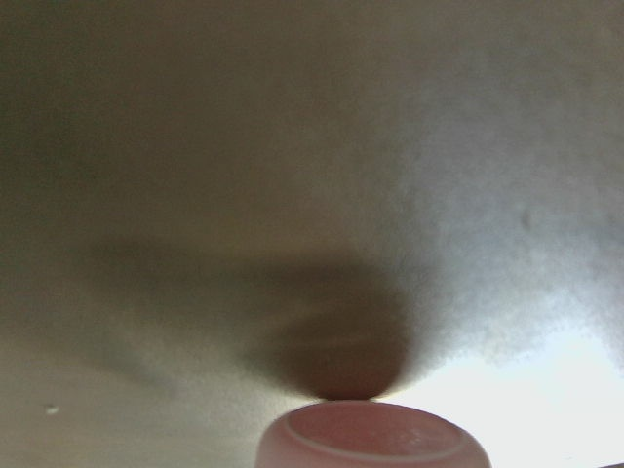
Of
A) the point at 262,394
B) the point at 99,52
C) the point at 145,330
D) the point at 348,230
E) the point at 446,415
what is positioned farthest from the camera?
the point at 446,415

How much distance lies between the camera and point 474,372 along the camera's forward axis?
11.8 centimetres

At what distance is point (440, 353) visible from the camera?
0.104m

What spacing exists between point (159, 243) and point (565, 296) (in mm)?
71

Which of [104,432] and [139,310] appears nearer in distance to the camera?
[139,310]

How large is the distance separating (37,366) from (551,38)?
4.46 inches

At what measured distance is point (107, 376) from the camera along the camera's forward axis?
10.9 centimetres

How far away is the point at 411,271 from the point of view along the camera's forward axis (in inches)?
2.82

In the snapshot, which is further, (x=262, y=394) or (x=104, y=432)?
(x=104, y=432)

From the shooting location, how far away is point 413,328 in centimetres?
9.1

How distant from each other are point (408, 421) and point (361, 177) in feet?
0.255

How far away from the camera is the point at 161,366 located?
0.342 feet

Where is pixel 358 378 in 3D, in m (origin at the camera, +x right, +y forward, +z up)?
(0.012, 0.118, -0.038)

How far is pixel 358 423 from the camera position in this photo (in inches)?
4.23

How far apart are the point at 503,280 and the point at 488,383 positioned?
0.212 ft

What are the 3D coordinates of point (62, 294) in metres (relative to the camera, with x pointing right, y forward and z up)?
(-0.041, 0.073, -0.010)

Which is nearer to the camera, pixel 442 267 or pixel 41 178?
pixel 41 178

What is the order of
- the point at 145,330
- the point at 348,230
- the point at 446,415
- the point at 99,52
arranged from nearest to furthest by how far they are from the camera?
the point at 99,52
the point at 348,230
the point at 145,330
the point at 446,415

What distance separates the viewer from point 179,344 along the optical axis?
0.094m

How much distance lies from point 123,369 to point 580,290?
97mm

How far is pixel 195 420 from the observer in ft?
0.495

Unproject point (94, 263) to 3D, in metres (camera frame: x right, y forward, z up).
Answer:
(-0.032, 0.066, -0.005)

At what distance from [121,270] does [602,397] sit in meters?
0.154
